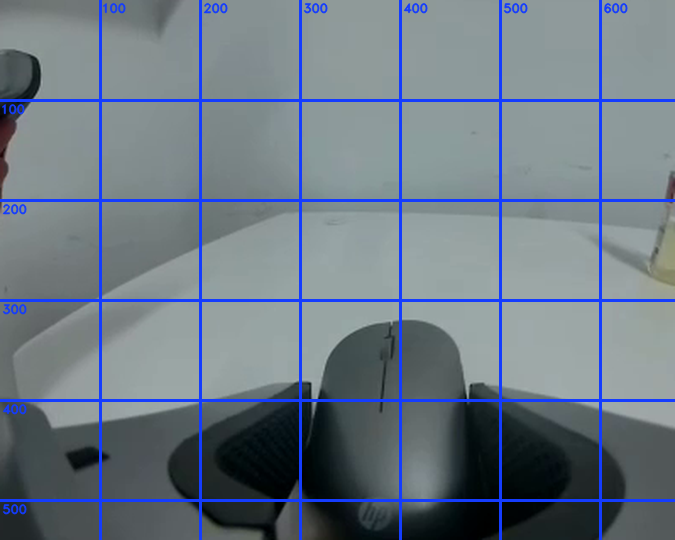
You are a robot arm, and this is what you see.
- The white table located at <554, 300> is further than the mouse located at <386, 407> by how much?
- 4.1in
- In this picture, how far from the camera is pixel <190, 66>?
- 25.8in
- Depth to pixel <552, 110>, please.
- 15.2in
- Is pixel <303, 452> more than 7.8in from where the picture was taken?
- No
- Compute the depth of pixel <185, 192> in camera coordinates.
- 34.3in
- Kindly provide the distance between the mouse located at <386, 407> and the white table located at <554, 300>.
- 8.2in
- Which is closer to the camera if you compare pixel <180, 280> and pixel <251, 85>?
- Pixel <180, 280>
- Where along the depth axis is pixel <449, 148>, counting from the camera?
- 20.4in
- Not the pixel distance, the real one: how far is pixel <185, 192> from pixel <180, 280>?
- 27.5in
